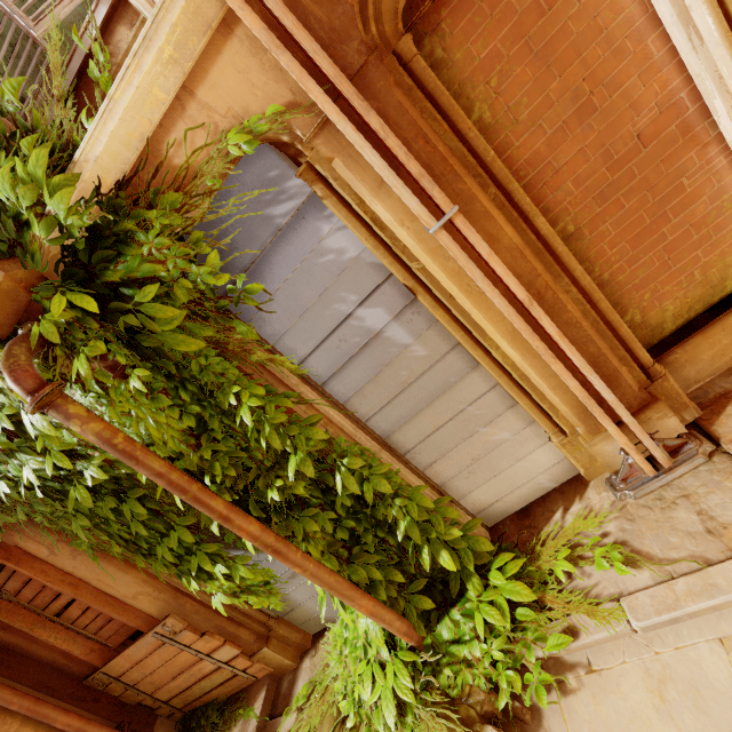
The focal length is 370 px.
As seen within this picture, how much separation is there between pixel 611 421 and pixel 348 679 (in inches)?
141

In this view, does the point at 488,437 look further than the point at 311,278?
Yes

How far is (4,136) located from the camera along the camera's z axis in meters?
2.38

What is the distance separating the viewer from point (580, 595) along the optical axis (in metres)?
2.90

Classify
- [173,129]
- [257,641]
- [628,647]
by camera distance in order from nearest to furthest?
[173,129]
[628,647]
[257,641]

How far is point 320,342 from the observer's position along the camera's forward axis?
315 cm

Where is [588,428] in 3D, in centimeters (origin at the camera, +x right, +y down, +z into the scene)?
(191, 53, 314)

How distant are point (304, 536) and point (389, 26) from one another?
149 inches

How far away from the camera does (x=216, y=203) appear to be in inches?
103

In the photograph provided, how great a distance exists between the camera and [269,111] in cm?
221

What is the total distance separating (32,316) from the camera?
2.62m

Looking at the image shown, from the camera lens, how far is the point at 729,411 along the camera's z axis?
3.02 m

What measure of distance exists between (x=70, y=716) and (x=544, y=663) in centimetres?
554

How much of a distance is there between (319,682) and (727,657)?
12.6 ft

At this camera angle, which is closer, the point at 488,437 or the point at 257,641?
the point at 488,437

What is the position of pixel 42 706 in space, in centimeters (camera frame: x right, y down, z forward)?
(-381, 401, 432)

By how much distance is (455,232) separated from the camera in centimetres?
250

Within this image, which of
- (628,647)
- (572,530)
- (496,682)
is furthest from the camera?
(572,530)

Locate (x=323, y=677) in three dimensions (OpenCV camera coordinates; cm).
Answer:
(-48, 348, 409)

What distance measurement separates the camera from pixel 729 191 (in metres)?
2.74

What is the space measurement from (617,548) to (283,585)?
12.0 ft

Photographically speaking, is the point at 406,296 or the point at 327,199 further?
the point at 406,296

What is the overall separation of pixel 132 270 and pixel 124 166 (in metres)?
0.66
